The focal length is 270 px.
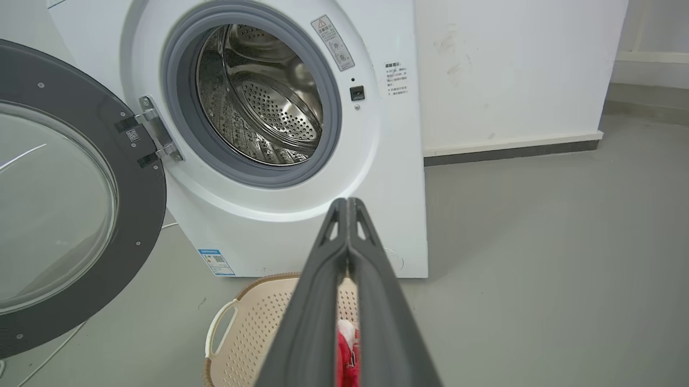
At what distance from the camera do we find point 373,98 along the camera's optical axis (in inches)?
17.06

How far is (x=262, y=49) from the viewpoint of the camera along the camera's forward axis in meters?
0.780

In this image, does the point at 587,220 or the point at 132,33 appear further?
the point at 587,220

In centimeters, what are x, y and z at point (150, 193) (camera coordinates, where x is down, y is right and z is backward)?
(0.5, -38.0, -52.0)

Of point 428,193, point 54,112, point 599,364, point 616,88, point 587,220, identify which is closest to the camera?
point 54,112

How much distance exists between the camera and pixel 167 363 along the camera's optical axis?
2.052 feet

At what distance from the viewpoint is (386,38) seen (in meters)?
0.369

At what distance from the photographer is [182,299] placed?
2.598 feet

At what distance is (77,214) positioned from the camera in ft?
1.398

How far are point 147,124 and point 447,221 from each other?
2.658ft

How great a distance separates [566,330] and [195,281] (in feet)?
3.209

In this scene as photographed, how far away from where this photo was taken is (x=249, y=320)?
571 mm

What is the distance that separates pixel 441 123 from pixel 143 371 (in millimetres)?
1169

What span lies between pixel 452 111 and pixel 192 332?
1.078 metres

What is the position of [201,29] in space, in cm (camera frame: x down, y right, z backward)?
(-26.3, -22.9, -42.4)

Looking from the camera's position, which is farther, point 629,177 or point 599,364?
point 629,177

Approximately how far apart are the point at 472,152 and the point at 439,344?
29.27 inches

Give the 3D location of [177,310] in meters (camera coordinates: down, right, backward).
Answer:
(0.350, -0.480, -0.762)

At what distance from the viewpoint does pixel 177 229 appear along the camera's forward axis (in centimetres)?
112.7

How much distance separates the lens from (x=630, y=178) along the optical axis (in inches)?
31.45

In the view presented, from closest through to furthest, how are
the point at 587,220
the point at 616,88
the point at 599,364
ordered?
the point at 599,364 < the point at 587,220 < the point at 616,88

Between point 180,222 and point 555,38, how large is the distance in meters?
1.227

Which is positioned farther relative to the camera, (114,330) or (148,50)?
(114,330)
